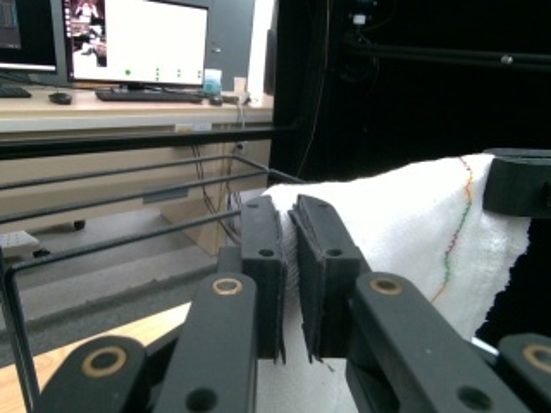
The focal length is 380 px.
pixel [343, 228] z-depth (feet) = 0.3
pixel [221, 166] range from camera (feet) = 5.6
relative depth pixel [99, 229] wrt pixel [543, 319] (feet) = 2.7
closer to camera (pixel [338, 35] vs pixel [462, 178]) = pixel [462, 178]
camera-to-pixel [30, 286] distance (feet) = 4.7
